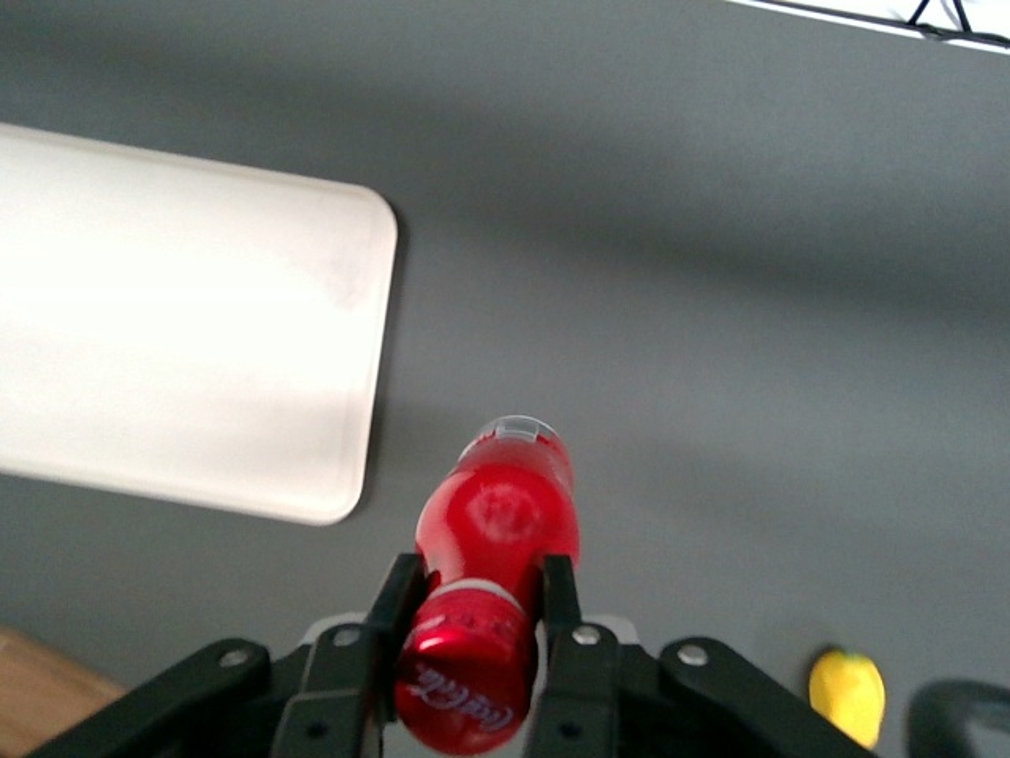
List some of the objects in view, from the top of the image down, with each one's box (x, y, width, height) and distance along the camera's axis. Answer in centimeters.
1. white rectangular tray: [0, 125, 396, 399]; 47.7 cm
2. yellow toy lemon: [808, 647, 77, 102]; 49.0 cm
3. black curved handle: [907, 681, 103, 77]; 52.8 cm

